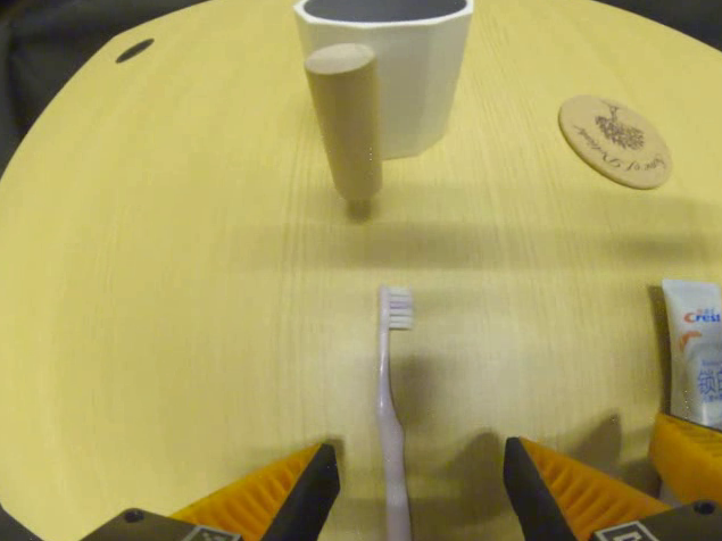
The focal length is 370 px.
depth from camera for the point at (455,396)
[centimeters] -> About 16 cm.
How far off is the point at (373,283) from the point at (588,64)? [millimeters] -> The distance is about 329 mm.
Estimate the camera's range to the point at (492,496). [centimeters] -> It's about 14 cm away.
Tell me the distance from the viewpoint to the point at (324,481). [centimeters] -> It's about 12 cm away.
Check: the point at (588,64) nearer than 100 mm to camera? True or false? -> False
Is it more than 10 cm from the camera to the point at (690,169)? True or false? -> True
